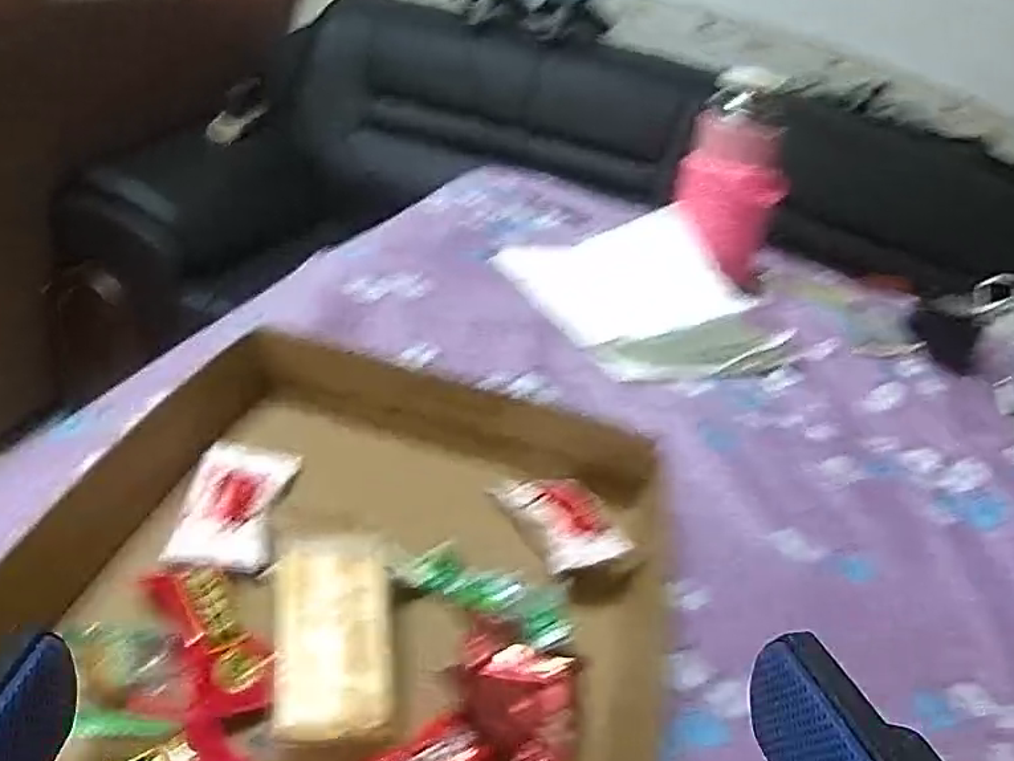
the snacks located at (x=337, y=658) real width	3.9 cm.
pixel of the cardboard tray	(x=636, y=611)
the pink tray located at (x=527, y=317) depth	Not in frame.
